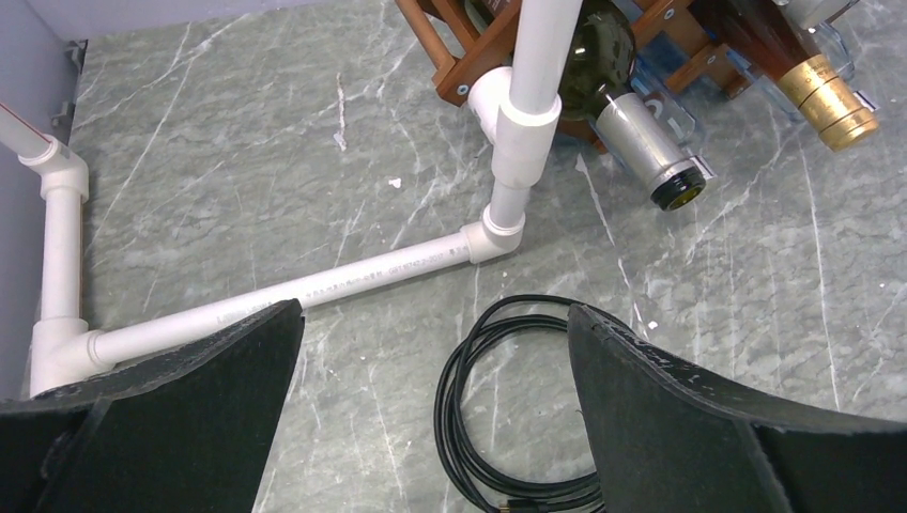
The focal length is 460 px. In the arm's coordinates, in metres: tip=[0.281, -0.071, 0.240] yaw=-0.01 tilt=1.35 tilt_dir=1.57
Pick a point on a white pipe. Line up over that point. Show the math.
White pipe: pixel (537, 72)
Going straight down, the gripper lands at: (447, 413)
Gap right in the image ≈ 0.044 m
Gap up in the image ≈ 0.127 m
Image right, in the arm's axes = (cos(yaw), sin(yaw)) = (cos(-0.01), sin(-0.01)) = (1.000, -0.010)
Image up, in the arm's axes = (-sin(yaw), cos(yaw)) = (0.010, 1.000)
Move = gap right × image right + gap up × image up = 0.044 × (1.000, -0.010) + 0.127 × (0.010, 1.000) = (0.045, 0.127) m
New position = tip + move = (0.281, -0.071) + (0.045, 0.127) = (0.326, 0.056) m
Distance to move = √(0.045² + 0.127²) = 0.135 m
Lined up before moving (within 0.02 m)? 0.135 ≥ 0.02, so no
